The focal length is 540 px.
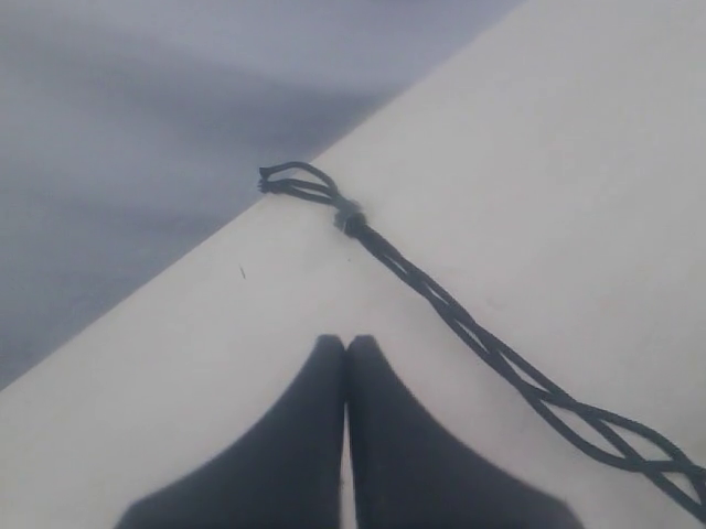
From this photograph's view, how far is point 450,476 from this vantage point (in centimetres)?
6.3

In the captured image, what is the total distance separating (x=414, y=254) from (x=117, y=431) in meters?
0.32

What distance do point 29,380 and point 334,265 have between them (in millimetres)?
354

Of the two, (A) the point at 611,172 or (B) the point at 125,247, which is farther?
(B) the point at 125,247

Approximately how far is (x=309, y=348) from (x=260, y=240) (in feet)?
0.53

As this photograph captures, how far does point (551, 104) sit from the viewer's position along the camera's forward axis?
1.873 ft

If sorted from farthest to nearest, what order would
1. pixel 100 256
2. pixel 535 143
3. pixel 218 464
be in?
pixel 100 256, pixel 535 143, pixel 218 464

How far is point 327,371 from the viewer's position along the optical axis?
0.10 metres

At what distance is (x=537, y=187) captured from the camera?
50.5 centimetres

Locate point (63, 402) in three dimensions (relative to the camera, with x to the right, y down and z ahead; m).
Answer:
(-0.287, 0.162, 0.548)

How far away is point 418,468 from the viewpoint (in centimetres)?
6.6

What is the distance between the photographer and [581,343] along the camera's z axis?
39.9cm

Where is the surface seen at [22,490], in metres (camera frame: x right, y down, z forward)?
(-0.297, 0.227, 0.495)

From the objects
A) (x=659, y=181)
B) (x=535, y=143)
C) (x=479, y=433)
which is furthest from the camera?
(x=535, y=143)

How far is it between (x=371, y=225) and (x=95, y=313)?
62.5cm

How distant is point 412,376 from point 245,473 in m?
0.38

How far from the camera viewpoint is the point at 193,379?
0.51 m

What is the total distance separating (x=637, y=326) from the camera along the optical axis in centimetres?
39.4

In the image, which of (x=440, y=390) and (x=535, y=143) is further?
(x=535, y=143)

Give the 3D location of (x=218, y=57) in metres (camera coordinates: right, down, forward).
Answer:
(-0.202, -0.279, 0.835)

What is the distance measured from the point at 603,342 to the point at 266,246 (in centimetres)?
34.4

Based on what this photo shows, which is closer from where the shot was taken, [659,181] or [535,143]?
[659,181]

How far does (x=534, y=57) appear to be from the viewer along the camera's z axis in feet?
2.07
